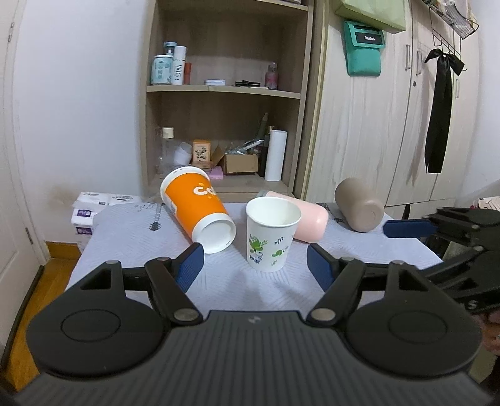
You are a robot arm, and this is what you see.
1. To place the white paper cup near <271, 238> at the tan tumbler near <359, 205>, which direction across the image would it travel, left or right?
Right.
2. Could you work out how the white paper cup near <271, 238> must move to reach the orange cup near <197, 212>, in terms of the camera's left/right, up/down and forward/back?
Left by 9.3 centimetres, up by 2.5 centimetres, forward by 4.1 centimetres.
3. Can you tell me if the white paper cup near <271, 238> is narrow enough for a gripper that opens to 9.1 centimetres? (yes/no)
Yes.
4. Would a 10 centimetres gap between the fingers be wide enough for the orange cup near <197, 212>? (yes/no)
Yes.
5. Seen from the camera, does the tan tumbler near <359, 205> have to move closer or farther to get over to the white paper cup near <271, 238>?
Closer.
